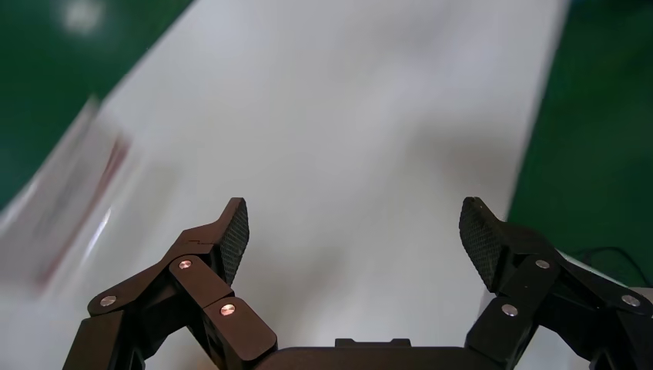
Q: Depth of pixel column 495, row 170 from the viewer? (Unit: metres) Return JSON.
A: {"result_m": 0.468}
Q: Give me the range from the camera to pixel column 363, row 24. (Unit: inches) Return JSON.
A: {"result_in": 20.2}
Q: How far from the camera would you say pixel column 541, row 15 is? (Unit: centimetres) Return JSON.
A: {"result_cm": 56.2}
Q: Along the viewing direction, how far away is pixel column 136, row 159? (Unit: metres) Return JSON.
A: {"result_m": 0.414}
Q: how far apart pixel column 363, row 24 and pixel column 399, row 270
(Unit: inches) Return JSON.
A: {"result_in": 14.6}
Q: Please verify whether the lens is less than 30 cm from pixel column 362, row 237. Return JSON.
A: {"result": false}
